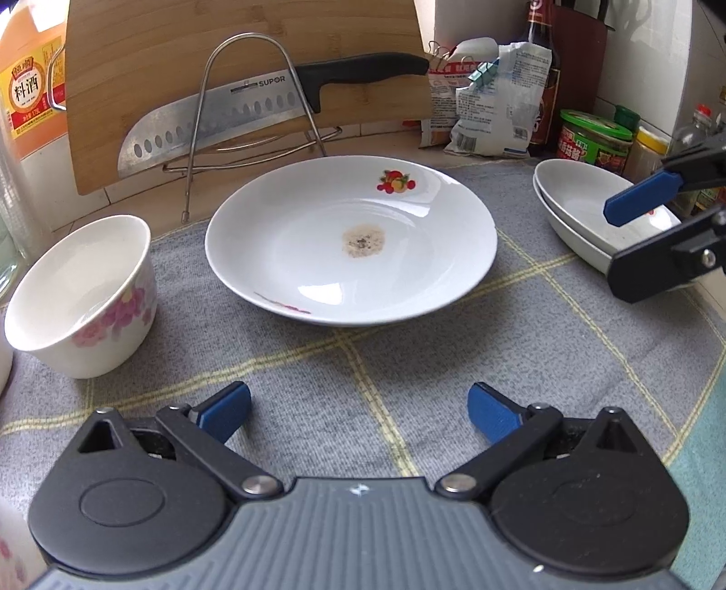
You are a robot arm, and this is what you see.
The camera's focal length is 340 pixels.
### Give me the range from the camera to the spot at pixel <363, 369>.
Roughly 163mm from the viewpoint.

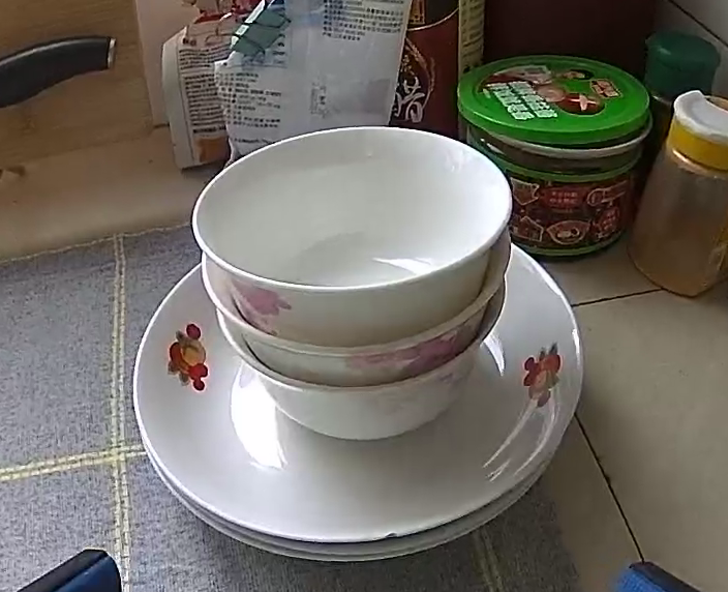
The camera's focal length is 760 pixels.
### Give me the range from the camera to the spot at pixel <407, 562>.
Roughly 275mm from the viewpoint.

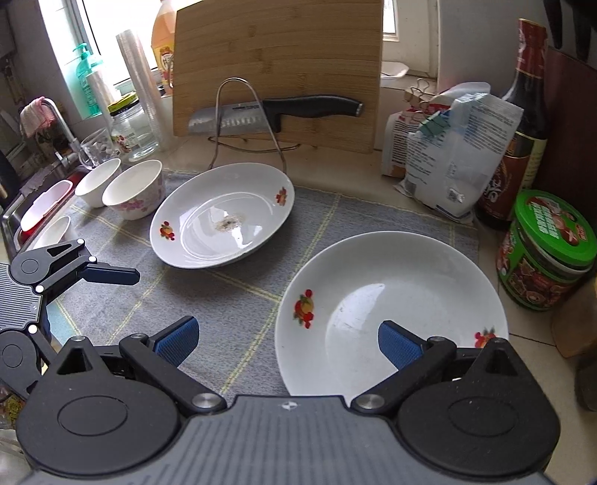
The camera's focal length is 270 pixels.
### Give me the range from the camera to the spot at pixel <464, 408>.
Roughly 45mm from the viewpoint.

